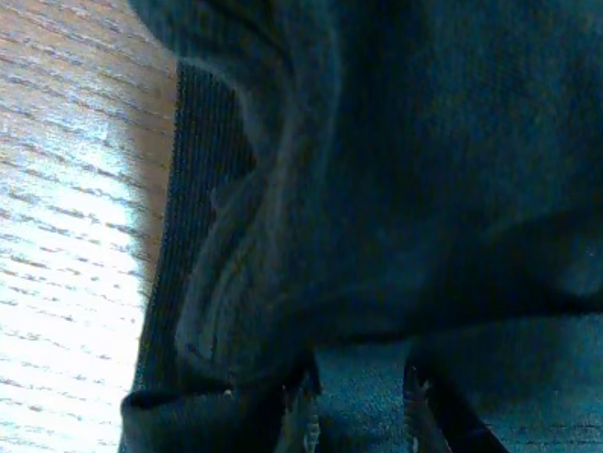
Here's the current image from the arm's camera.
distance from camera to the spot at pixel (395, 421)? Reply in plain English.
Approximately 9.7 cm.
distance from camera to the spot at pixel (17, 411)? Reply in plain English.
Approximately 9.9 cm.
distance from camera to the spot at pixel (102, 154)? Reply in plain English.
Approximately 8.4 cm.
